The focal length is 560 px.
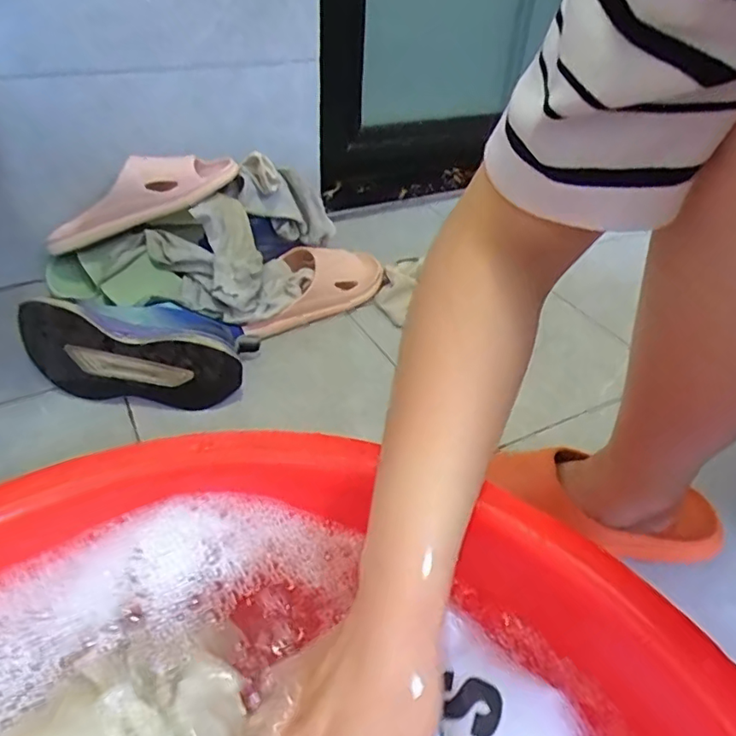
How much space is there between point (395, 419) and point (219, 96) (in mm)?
677

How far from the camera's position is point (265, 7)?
31.48 inches

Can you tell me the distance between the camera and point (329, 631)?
1.036ft

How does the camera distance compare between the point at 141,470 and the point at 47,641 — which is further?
the point at 141,470

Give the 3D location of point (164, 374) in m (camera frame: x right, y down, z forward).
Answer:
(-0.217, 0.007, 0.603)

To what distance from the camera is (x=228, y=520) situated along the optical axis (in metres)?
0.35

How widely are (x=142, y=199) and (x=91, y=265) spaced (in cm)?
14.9

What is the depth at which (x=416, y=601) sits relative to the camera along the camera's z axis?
27.2cm

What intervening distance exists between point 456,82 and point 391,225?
14.99 inches

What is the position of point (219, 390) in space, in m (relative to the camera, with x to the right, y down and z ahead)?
(-0.162, 0.025, 0.616)

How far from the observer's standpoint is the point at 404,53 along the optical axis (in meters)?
1.06

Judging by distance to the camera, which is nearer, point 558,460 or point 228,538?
point 228,538

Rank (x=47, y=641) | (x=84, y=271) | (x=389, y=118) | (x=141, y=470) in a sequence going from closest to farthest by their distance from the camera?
(x=47, y=641)
(x=141, y=470)
(x=84, y=271)
(x=389, y=118)

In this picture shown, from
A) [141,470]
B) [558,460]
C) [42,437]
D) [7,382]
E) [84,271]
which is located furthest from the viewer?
[84,271]

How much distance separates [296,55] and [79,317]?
22.08 inches

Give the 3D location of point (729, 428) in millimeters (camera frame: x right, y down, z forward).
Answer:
(235, 39, 367)

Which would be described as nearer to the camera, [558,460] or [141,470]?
[141,470]

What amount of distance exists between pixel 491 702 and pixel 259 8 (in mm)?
866

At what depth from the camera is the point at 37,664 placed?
11.70 inches

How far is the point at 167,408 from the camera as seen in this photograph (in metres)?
0.62

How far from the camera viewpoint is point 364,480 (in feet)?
1.16

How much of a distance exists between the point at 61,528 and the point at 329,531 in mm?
160

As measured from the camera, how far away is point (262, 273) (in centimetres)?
73.7
